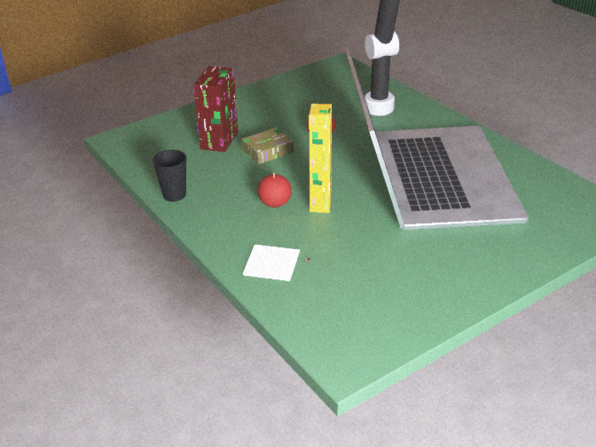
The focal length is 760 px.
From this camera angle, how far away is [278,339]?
1.190 meters

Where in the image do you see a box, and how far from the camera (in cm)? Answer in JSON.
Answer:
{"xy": [320, 157], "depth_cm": 138.6}

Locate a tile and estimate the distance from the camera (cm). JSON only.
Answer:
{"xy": [271, 262], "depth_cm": 133.6}

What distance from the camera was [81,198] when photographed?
2771 millimetres

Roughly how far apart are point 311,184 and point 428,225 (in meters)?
0.228

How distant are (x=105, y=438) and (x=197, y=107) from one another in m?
0.890

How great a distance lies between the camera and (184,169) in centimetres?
147.0

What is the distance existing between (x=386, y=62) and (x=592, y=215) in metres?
0.552

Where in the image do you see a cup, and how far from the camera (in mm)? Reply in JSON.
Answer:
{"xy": [171, 174], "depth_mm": 1451}

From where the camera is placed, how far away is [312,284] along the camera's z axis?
1.294 metres

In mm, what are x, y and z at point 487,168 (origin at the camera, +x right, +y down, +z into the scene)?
(379, -109, 1549)

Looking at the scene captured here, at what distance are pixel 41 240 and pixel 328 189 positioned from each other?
58.37 inches

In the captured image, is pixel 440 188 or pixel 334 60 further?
pixel 334 60

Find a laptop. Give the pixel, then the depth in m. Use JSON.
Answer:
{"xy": [443, 176], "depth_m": 1.531}

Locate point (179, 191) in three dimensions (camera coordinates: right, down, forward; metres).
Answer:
(-0.233, -0.064, 1.486)

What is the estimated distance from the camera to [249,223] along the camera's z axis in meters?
1.435

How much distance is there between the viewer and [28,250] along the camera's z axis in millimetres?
2525

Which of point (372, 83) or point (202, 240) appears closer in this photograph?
point (202, 240)

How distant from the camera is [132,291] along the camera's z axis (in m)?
2.351

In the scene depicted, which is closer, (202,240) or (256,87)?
(202,240)

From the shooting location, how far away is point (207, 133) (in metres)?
1.628
